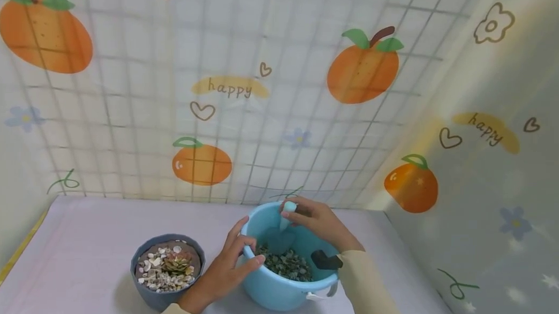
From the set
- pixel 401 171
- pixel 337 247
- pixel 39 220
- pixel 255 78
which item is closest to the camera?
pixel 337 247

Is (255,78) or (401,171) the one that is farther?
(401,171)

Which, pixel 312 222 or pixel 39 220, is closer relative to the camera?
pixel 312 222

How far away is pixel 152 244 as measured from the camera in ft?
1.72

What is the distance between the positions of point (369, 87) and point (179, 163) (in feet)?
1.61

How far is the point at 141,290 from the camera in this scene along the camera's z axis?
0.46m

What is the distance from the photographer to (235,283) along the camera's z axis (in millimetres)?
435

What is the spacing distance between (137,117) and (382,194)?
29.37 inches

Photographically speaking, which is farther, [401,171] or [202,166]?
[401,171]

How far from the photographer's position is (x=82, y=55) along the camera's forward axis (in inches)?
17.76

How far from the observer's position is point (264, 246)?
670mm

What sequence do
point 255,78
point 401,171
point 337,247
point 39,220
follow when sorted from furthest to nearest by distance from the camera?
point 401,171
point 39,220
point 255,78
point 337,247

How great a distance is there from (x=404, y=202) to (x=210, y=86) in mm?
666

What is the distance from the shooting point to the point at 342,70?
1.813ft

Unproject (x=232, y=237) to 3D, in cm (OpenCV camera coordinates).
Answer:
(-9.2, 17.4, 50.4)

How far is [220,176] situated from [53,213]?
460 millimetres

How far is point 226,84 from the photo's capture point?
0.54 meters

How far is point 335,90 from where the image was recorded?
58.3 centimetres

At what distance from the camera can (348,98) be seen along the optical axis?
60.4cm

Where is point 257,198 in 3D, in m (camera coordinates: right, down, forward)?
(-0.066, 0.141, 0.802)

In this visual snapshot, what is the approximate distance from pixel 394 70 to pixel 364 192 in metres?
0.44

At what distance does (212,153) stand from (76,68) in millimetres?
346

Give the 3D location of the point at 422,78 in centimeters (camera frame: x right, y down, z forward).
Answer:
(30.2, -18.6, 61.4)
